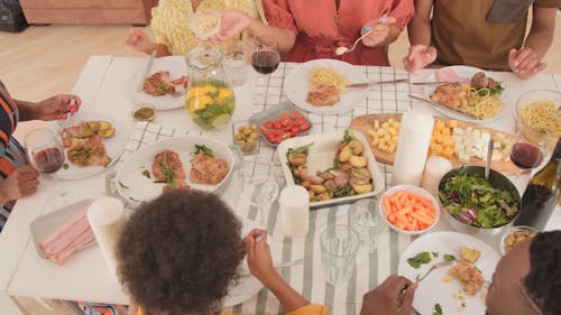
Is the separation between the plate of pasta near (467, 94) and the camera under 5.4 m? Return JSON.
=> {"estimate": true}
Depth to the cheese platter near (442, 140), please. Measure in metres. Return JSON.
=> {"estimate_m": 2.11}
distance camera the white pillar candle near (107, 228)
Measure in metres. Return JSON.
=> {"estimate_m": 1.75}
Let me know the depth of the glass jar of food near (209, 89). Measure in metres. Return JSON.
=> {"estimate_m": 2.16}
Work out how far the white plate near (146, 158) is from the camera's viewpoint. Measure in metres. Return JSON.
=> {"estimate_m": 2.11}
